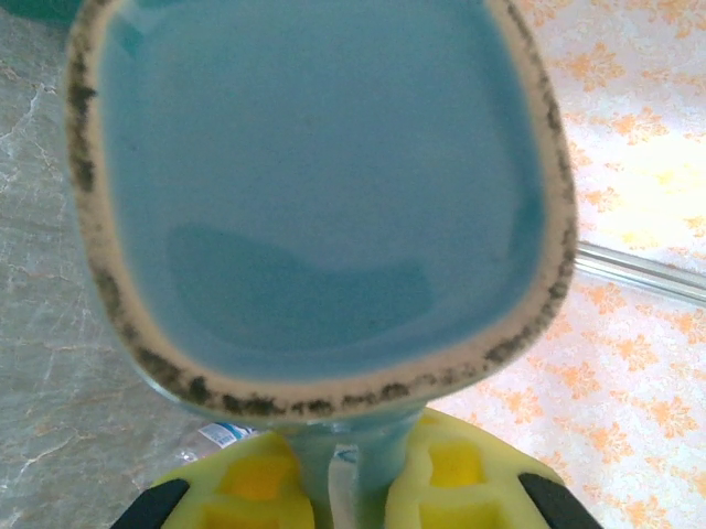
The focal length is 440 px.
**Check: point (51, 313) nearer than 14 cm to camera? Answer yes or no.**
No.

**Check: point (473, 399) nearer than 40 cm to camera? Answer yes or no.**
No.

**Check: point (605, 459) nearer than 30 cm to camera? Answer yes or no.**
No.

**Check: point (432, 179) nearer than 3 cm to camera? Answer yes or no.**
No.

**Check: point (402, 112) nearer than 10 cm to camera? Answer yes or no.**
Yes.

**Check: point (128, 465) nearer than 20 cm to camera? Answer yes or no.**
No.

